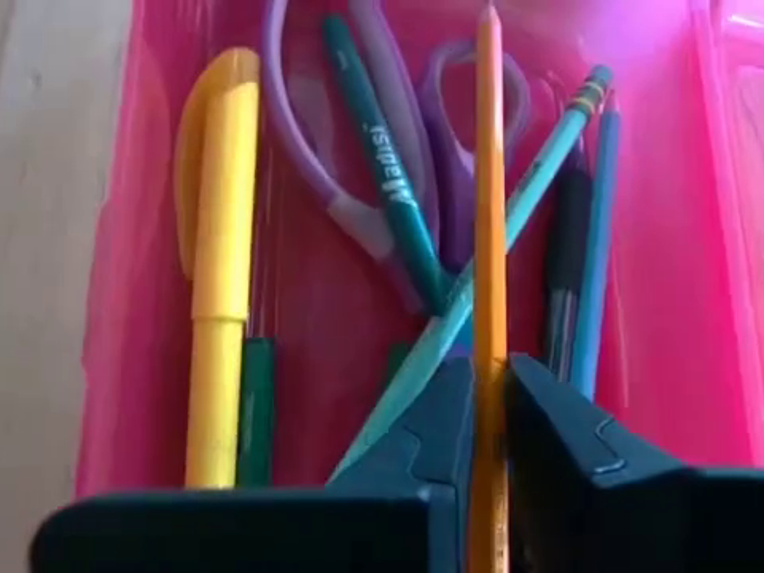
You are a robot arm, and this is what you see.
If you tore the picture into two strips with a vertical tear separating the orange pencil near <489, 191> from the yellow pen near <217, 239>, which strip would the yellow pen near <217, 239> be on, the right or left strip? left
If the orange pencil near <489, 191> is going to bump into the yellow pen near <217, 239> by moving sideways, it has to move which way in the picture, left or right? left
